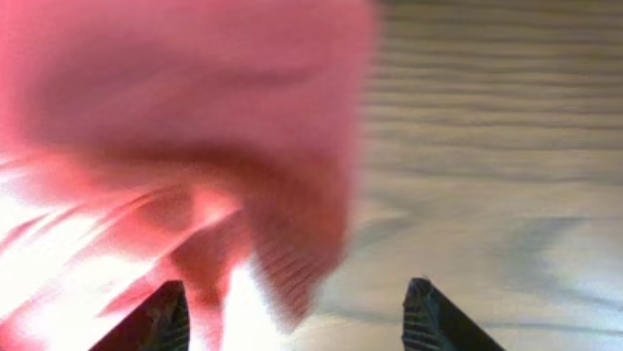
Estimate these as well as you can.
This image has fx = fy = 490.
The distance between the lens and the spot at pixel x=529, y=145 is 0.201 metres.
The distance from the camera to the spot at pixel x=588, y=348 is 0.248 metres.
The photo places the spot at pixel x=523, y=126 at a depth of 0.197 metres.
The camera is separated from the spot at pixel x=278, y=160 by 0.180 metres.
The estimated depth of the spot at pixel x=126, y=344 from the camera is 0.072 metres.
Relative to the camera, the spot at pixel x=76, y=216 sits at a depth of 0.171 metres.
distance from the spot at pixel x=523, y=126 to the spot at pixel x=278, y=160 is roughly 0.099 metres
